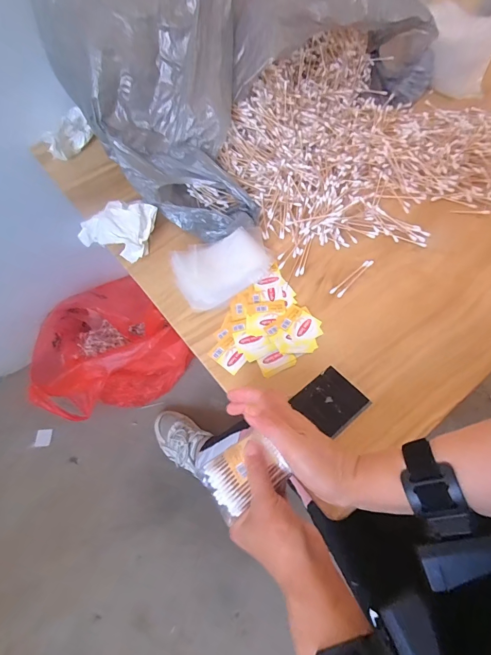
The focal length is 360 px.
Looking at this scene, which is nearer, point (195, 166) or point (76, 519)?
point (195, 166)

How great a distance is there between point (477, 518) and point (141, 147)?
22.28 inches

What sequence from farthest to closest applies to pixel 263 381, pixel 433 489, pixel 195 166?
pixel 195 166 → pixel 263 381 → pixel 433 489

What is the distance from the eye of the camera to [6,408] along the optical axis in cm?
100.4

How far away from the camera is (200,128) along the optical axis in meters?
0.497

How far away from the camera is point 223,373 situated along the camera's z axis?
42.3cm

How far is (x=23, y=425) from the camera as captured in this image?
3.207 ft

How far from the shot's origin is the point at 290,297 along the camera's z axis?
18.12 inches

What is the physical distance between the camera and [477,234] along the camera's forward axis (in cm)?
48.9

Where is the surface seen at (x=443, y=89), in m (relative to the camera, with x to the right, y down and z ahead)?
(0.352, -0.423, 0.641)

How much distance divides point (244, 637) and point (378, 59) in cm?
115.0

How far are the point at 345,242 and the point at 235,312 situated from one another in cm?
18.3

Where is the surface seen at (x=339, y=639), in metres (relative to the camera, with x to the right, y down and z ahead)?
(0.064, 0.212, 0.245)

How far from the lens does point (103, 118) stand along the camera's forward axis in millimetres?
491

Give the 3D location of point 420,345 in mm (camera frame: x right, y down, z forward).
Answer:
(202, 21, 416)

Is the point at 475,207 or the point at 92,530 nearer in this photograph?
the point at 475,207

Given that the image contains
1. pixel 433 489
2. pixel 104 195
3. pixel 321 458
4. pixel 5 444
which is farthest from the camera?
pixel 5 444

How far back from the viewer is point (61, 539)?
2.695ft

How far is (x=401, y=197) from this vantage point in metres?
0.523

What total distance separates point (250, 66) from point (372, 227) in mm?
301

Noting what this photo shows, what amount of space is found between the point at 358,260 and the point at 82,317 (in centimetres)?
79.4

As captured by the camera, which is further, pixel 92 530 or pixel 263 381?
pixel 92 530

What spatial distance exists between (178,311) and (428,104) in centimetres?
55.1
